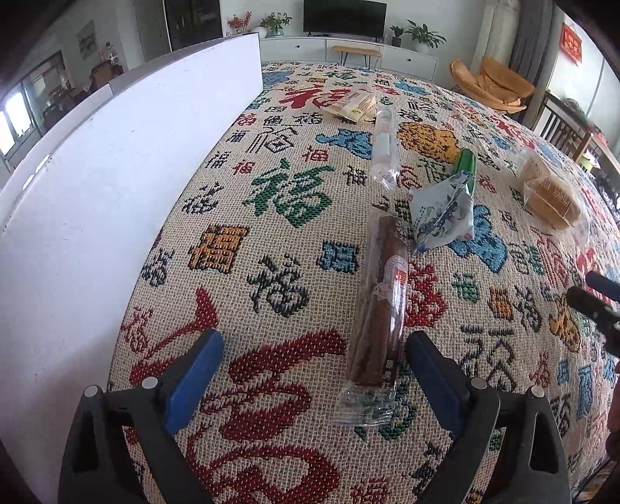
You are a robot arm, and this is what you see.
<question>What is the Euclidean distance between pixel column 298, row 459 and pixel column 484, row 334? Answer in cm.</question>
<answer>12.3 centimeters.</answer>
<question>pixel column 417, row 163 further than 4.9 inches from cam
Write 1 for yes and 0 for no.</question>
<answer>1</answer>
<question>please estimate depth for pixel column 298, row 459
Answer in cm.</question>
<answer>8.3 centimeters.</answer>
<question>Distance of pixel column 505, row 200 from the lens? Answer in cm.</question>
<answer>17.4 centimeters.</answer>
